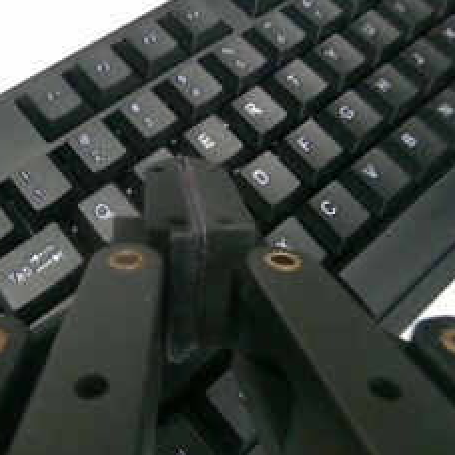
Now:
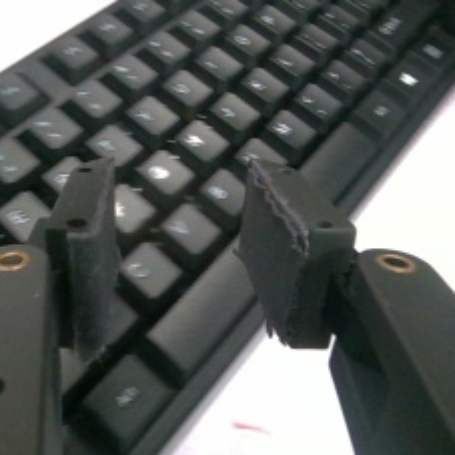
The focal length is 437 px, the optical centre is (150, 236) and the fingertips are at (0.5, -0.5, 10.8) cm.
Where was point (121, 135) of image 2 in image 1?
[307, 71]
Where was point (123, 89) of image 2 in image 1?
[306, 24]
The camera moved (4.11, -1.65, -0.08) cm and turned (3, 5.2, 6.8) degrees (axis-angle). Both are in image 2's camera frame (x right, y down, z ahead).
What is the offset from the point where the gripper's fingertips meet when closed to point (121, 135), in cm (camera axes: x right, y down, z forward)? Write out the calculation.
In image 1: (307, 71)
Lens distortion: small
With the camera's turn undone = (307, 71) rotated by (-3, -5.2, -6.8) degrees = (243, 86)
Parallax in x = 243 - 121 = 122 px
Pixels from centre = 243 - 150 = 93 px
Depth = (focal length * move right - pixels from centre * move ahead) / parallax = (437 * 4.11 - 93 * (-0.08)) / 122 = (1796.07 - (-7.44)) / 122 = 1803.51 / 122 = 14.8 cm
Right of the camera = (x - centre x) * depth / focal length = (121 - 150) * 14.8 / 437 = -1.0 cm
Down from the camera = (y - centre y) * depth / focal length = (135 - 236) * 14.8 / 437 = -3.4 cm
Offset = (right, down, depth) - fingertips = (-1.0, -3.4, 14.8) - (0.5, -0.5, 10.8) = (-1.5, -2.9, 4.0) cm
Between the fingers? no
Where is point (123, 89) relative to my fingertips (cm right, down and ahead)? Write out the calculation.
In image 1: (306, 24)
Lens distortion: small
With the camera's turn undone = (306, 24) rotated by (-3, -5.2, -6.8) degrees = (236, 43)
Parallax in x = 236 - 123 = 113 px
Pixels from centre = 236 - 150 = 86 px
Depth = (focal length * move right - pixels from centre * move ahead) / parallax = (437 * 4.11 - 86 * (-0.08)) / 113 = (1796.07 - (-6.88)) / 113 = 1802.95 / 113 = 16.0 cm
Right of the camera = (x - centre x) * depth / focal length = (123 - 150) * 16.0 / 437 = -1.0 cm
Down from the camera = (y - centre y) * depth / focal length = (89 - 236) * 16.0 / 437 = -5.4 cm
Offset = (right, down, depth) - fingertips = (-1.0, -5.4, 16.0) - (0.5, -0.5, 10.8) = (-1.5, -4.9, 5.2) cm
Between the fingers? no
